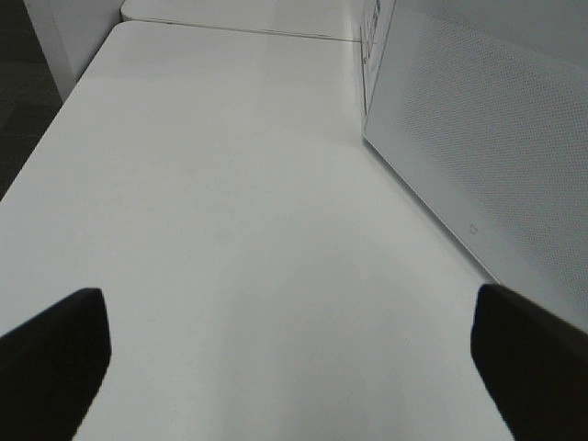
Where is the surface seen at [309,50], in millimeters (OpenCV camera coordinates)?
(23, -207, 625)

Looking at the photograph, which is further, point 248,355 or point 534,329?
point 248,355

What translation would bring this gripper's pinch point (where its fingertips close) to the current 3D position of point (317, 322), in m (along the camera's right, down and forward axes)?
(0.020, 0.064, 0.237)

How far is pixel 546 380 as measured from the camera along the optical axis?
92 mm

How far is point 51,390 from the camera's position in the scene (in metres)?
0.09

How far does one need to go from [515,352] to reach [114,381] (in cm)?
29.4

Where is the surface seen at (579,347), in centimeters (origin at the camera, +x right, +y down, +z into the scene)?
(5.4, 2.8, 8.6)

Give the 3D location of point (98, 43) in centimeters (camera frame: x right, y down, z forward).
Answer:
(-25.8, -20.9, 60.9)

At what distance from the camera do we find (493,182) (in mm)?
353

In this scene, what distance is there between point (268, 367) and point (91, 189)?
24.1cm

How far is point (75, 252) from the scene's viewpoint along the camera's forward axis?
0.39 meters

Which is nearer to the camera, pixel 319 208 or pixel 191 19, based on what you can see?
pixel 319 208

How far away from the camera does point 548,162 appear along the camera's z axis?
0.30m

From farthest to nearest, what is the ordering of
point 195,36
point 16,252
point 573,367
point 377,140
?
point 195,36 > point 377,140 > point 16,252 > point 573,367

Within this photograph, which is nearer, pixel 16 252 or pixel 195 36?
pixel 16 252

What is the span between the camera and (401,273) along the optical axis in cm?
39.4

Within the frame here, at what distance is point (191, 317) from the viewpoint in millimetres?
354

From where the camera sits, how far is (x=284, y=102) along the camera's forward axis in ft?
1.79

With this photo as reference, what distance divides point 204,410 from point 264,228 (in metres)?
0.16

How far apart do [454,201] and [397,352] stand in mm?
145

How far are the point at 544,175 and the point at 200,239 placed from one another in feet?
0.90

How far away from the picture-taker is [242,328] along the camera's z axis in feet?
1.15

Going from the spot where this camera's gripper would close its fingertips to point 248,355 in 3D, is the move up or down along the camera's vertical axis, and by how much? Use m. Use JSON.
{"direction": "down", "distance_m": 0.083}

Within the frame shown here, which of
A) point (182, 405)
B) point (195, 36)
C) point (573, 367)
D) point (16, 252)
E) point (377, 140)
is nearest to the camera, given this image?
point (573, 367)

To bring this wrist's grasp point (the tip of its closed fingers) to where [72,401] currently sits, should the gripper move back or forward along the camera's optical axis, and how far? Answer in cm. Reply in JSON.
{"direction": "back", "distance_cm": 1.9}

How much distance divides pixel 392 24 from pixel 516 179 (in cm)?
18.2

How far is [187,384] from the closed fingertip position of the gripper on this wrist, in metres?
0.23
